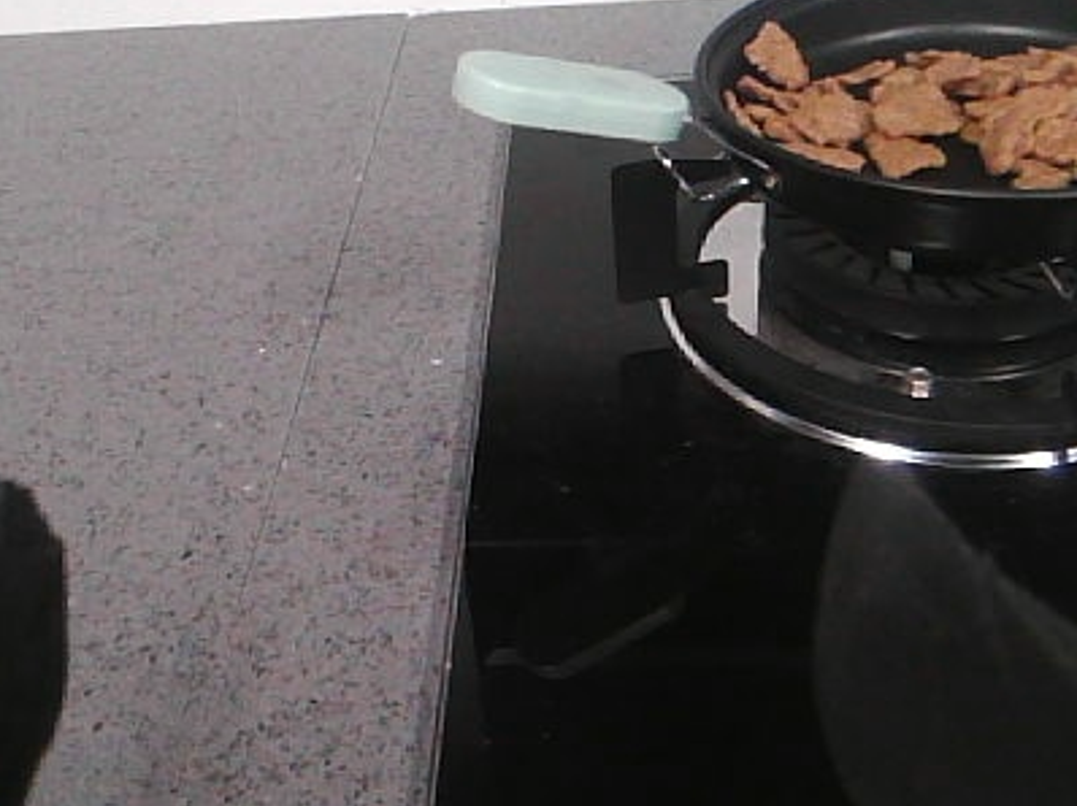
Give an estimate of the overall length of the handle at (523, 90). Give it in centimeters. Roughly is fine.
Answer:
Approximately 6 cm.
